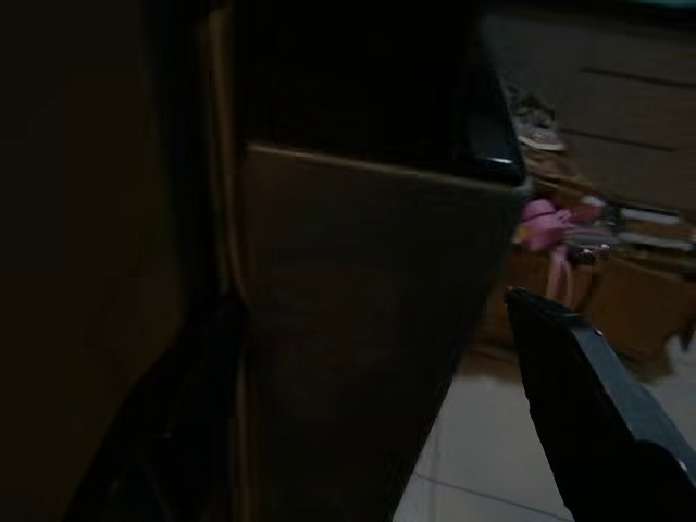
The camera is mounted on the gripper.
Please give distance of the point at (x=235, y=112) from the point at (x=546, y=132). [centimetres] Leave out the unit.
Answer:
128.8
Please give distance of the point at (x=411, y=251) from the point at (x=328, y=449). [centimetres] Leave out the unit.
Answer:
6.8
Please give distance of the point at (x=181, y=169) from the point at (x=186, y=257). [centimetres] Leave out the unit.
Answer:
2.1
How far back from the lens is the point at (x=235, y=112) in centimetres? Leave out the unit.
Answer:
7.3
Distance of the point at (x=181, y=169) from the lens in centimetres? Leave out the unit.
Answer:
8.0
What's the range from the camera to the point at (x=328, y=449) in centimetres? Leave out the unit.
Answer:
12.0
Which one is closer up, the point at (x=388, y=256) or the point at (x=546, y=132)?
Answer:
point at (x=388, y=256)
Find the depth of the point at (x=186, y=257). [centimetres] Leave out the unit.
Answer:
9.3
